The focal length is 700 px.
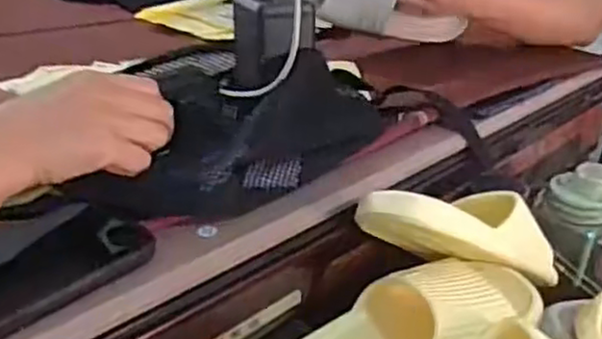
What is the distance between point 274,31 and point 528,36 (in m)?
0.522

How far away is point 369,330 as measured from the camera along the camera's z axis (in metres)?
0.555

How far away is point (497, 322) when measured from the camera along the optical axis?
50.0cm

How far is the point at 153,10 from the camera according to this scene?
1.030m

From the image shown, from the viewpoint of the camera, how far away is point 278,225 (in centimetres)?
53.7

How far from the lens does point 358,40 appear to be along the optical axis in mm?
981

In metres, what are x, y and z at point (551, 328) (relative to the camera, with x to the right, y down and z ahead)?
(0.215, 0.137, 0.567)

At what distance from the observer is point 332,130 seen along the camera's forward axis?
24.65 inches

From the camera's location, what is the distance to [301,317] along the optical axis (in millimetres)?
574

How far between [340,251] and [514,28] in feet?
1.777

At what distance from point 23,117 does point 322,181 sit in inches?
8.56

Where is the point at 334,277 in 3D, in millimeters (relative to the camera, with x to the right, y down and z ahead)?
(29, 91, 588)

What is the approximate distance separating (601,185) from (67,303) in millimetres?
525

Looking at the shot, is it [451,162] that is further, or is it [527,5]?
[527,5]

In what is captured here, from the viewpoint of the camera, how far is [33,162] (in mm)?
456

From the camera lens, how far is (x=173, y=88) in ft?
1.900

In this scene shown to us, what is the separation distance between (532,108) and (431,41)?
22.3 cm

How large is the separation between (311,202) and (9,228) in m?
0.204

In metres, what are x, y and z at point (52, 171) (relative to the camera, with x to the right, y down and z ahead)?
(-0.147, 0.002, 0.461)
